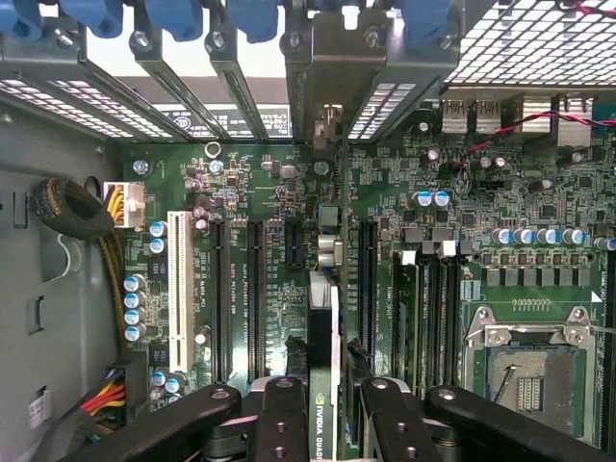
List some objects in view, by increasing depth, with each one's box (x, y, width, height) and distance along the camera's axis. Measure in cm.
black cable bundle: [32, 178, 96, 173]; 14.9 cm
black cable bundle: [32, 370, 92, 92]; 15.7 cm
green computer motherboard: [124, 133, 492, 313]; 21.4 cm

